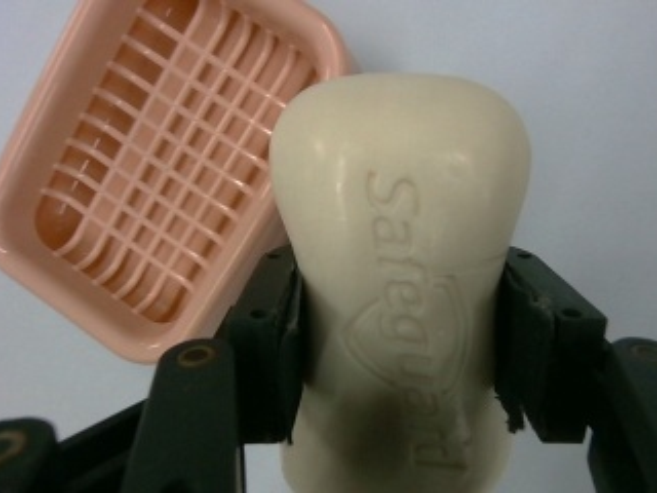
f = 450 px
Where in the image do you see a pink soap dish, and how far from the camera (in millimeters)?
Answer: (x=144, y=175), 157 millimetres
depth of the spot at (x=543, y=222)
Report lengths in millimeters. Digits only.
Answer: 147
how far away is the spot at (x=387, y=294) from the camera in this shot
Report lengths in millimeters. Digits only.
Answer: 70
